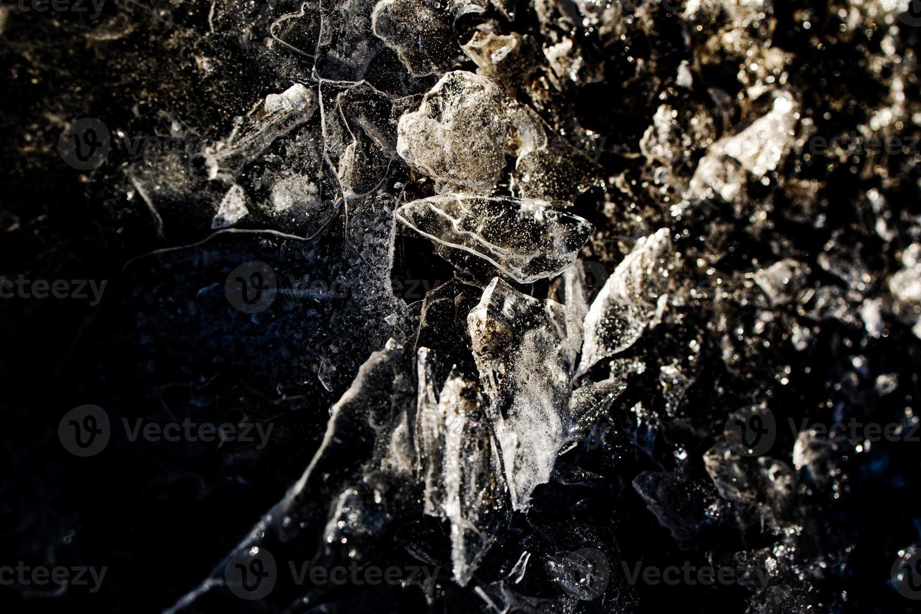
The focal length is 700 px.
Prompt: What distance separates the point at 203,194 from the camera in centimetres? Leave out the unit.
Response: 20.5

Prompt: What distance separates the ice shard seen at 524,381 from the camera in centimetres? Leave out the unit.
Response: 21.9

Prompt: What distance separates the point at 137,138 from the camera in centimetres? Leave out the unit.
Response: 19.7

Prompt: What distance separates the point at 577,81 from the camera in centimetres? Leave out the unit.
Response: 22.7

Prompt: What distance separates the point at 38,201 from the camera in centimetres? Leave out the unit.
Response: 18.6

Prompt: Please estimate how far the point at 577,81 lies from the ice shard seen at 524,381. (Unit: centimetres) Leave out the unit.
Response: 9.9

